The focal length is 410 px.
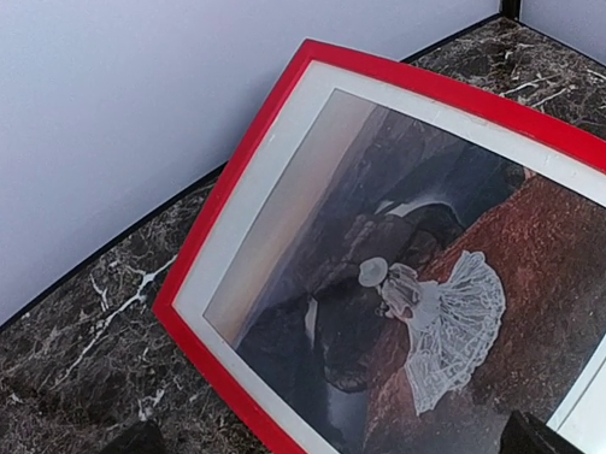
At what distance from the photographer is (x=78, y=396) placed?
1.327ft

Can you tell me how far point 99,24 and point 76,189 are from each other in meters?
0.209

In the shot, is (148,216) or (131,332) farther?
(148,216)

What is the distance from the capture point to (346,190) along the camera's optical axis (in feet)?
1.052

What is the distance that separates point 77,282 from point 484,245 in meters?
0.498

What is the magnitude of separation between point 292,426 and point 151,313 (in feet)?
0.764

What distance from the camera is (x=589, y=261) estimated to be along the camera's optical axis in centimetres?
21.3

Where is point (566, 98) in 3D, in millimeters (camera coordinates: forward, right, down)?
(496, 381, -189)

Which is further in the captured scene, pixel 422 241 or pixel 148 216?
pixel 148 216

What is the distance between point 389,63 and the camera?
0.325 metres

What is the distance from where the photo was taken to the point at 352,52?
35.3 centimetres

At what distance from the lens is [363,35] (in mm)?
568

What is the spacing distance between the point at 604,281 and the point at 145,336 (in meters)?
0.437

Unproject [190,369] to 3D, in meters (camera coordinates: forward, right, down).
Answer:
(0.399, -0.116, 0.145)

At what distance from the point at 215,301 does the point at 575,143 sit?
318mm

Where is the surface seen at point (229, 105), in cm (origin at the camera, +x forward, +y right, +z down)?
(52.9, -9.9, -16.1)

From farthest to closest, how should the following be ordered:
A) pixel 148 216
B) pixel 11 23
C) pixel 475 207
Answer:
pixel 148 216
pixel 11 23
pixel 475 207

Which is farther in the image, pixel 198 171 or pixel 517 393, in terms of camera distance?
pixel 198 171

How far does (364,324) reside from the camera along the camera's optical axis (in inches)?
11.27

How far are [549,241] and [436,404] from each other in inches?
5.07

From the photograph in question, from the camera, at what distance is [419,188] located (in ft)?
0.941

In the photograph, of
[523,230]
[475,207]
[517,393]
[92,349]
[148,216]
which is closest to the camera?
[517,393]

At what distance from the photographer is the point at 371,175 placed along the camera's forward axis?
12.28 inches
